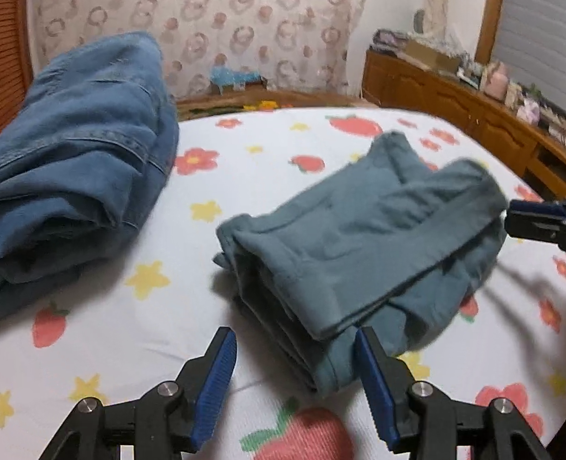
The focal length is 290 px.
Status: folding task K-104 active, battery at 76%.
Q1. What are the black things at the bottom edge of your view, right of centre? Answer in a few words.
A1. My gripper's fingers

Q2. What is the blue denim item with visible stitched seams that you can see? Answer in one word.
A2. Jeans

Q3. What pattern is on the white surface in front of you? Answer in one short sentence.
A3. It has red strawberries and red and yellow flowers printed on it.

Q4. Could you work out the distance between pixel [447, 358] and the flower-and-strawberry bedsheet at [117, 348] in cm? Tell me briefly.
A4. Pixel [447, 358] and the flower-and-strawberry bedsheet at [117, 348] sit about 18.9 centimeters from each other.

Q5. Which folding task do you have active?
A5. The active folding task is K-104.

